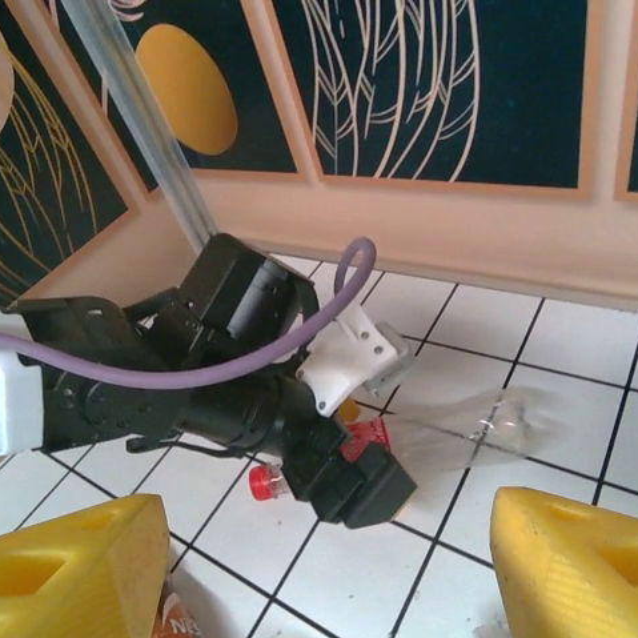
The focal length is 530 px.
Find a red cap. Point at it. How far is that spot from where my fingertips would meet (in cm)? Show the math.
Where the fingertips would meet: pixel (326, 519), depth ≈ 9.3 cm
Red cap: pixel (260, 476), depth ≈ 46.2 cm
Forward = object depth - fingertip depth = 46.2 - 9.3 = 36.9 cm
Right of the fingertips ≈ -5.0 cm
Down from the fingertips ≈ 9.8 cm
Straight-line distance = sqrt(forward^2 + right^2 + down^2) = sqrt(36.9^2 + (-5.0)^2 + 9.8^2) = 38.5 cm
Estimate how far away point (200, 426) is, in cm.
30.6
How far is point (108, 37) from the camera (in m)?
0.690
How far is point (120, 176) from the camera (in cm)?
77.1
